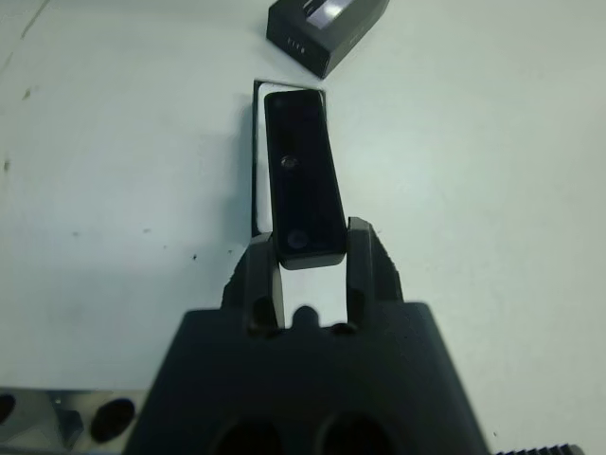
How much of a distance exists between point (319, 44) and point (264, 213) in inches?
5.09

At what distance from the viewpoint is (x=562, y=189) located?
0.253m

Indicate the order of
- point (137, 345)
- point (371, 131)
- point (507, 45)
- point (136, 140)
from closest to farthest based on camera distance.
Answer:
1. point (137, 345)
2. point (136, 140)
3. point (371, 131)
4. point (507, 45)

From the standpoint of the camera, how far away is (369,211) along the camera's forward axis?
0.202 meters

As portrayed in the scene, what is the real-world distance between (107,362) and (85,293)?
0.039 meters

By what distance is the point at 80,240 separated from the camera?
15.5cm

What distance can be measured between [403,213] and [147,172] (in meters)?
0.174

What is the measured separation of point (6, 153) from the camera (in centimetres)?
15.5

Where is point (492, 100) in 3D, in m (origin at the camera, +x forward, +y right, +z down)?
(0.256, 0.165, -0.131)

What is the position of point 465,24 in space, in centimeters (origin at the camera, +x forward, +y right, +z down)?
(27.1, 15.0, -21.5)

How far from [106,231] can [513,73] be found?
370mm

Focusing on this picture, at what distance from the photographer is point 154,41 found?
0.191 m

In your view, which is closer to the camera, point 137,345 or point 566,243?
point 137,345

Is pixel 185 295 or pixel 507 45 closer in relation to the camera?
pixel 185 295

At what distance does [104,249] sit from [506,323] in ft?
0.893

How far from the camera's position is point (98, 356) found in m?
0.147

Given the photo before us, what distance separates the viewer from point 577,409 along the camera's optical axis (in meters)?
0.208

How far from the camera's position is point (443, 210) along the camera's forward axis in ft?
0.713

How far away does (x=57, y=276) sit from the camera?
0.149 meters

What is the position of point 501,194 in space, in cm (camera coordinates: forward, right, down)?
(23.4, 15.7, -4.1)

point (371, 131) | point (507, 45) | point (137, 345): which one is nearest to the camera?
point (137, 345)

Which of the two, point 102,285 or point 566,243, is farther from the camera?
point 566,243
